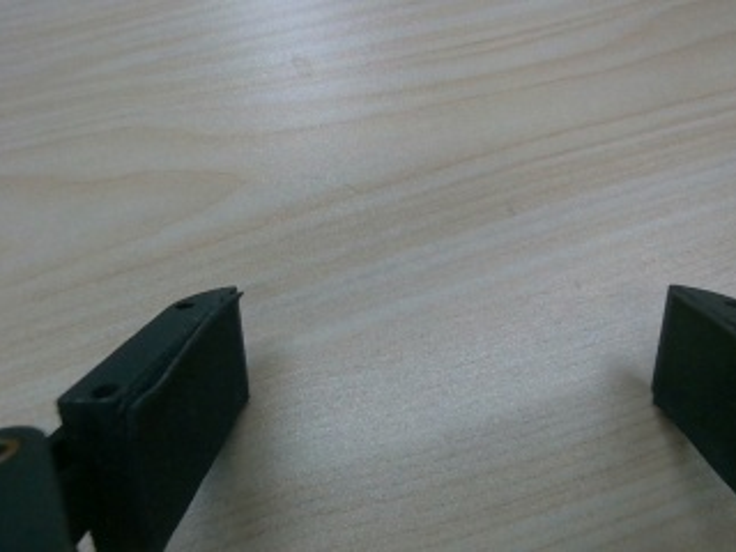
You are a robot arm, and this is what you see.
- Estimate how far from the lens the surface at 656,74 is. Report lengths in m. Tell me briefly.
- In camera coordinates, the surface at 656,74 has a depth of 0.141 meters.
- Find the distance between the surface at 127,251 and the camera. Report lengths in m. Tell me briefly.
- Along the camera's viewing axis, the surface at 127,251 is 0.124 meters out.
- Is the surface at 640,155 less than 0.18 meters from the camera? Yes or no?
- yes
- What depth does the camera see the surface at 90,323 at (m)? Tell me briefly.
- In camera coordinates, the surface at 90,323 has a depth of 0.115 meters.
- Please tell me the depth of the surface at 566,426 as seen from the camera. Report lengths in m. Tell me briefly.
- The estimated depth of the surface at 566,426 from the camera is 0.096 meters.
